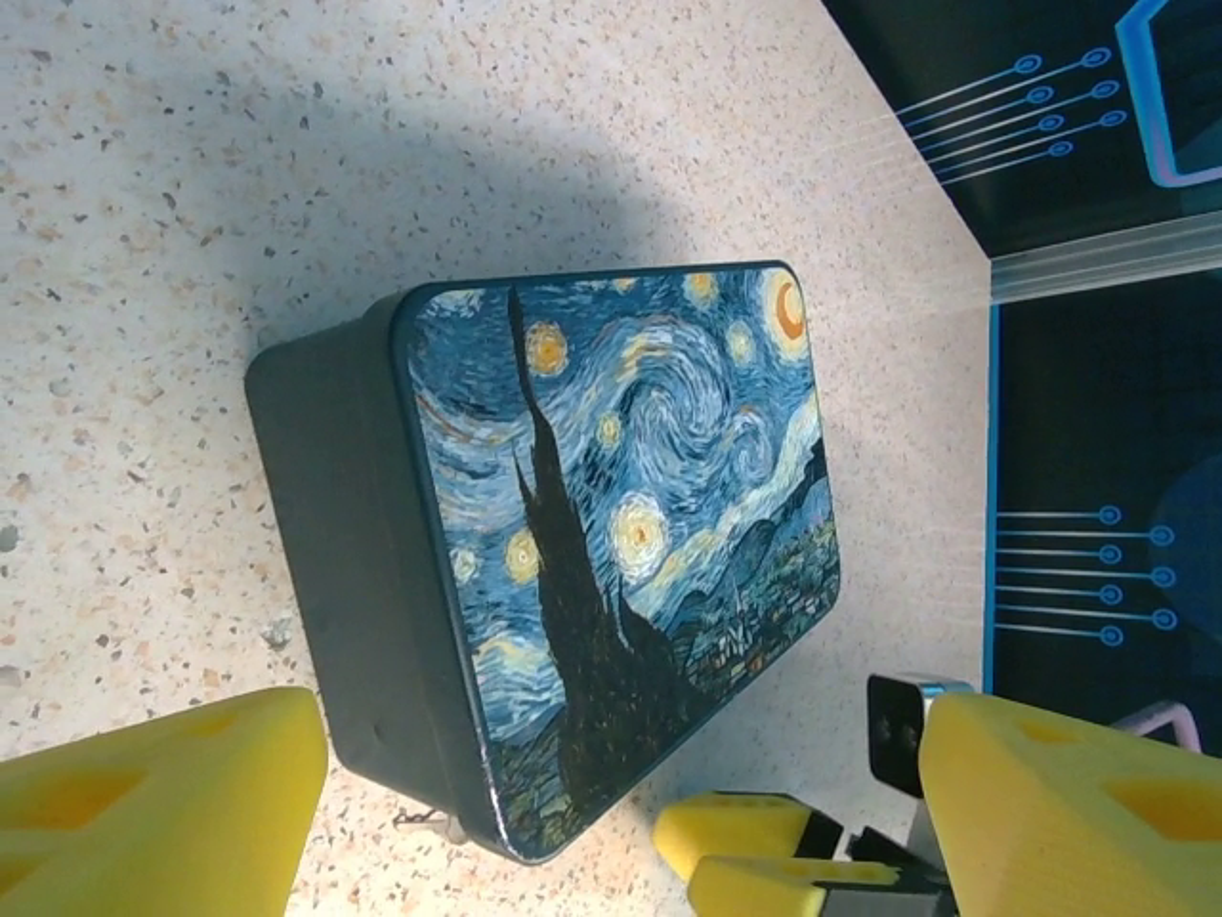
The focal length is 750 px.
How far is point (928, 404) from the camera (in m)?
0.59
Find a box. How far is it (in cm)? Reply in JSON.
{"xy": [554, 497], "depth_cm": 17.1}
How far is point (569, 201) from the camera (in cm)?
28.9
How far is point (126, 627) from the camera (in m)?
0.17
